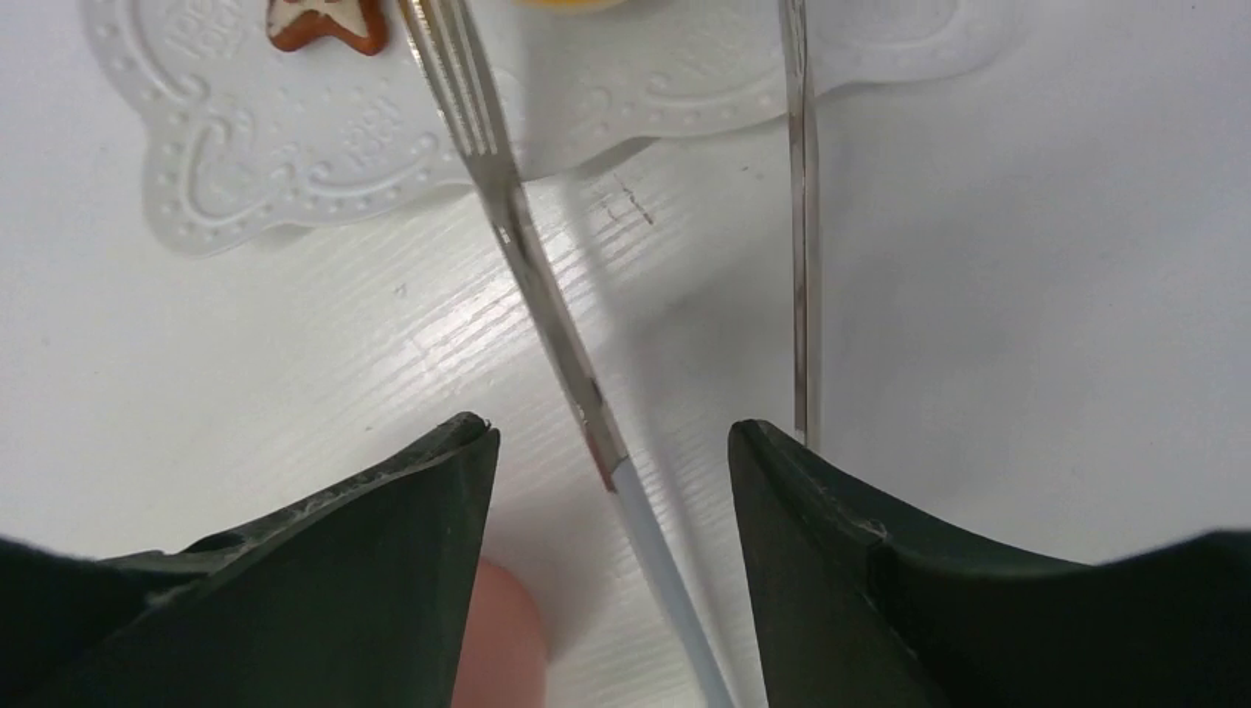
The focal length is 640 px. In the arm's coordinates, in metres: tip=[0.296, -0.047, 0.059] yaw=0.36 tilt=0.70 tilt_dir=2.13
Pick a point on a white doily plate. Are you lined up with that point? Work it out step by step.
White doily plate: pixel (297, 139)
Going straight down, the gripper lands at: (639, 379)
Gap right in the picture ~ -0.108 m
Gap up in the picture ~ 0.074 m
Picture right, in the arm's axes = (cos(yaw), sin(yaw)) = (cos(0.36), sin(0.36)) = (0.936, 0.352)
Picture up, in the arm's axes = (-sin(yaw), cos(yaw)) = (-0.352, 0.936)
Move = gap right * picture right + gap up * picture up = -0.108 * (0.936, 0.352) + 0.074 * (-0.352, 0.936) = (-0.127, 0.031) m
Target = tip + move = (0.296, -0.047) + (-0.127, 0.031) = (0.169, -0.016) m
Distance to move = sqrt((-0.127)**2 + 0.031**2) = 0.131 m
Lined up (within 0.02 m)? 0.131 >= 0.02, so no
